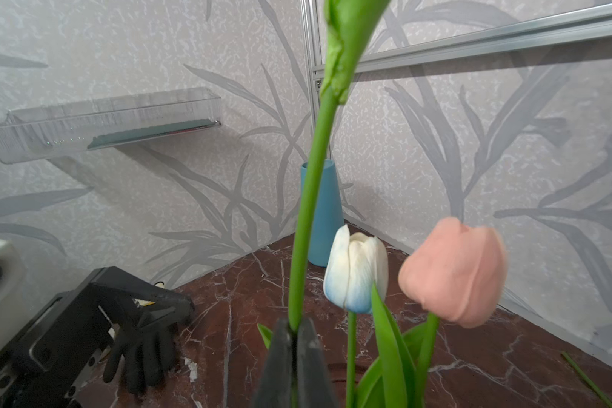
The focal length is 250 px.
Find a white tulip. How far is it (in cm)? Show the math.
Pixel: (356, 268)
Endpoints: (327, 263), (388, 277)
Apparent size = sqrt((388 - 327)^2 + (277 - 263)^2) = 63 px
Physical size ≈ 3.4 cm
Distance = focal length * physical size / apparent size = 250 * 3.4 / 63 = 13.5 cm
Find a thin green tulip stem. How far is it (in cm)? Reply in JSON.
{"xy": [432, 322], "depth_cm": 11.8}
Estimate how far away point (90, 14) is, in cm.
47.7
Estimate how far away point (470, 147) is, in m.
0.441
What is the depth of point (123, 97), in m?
0.530
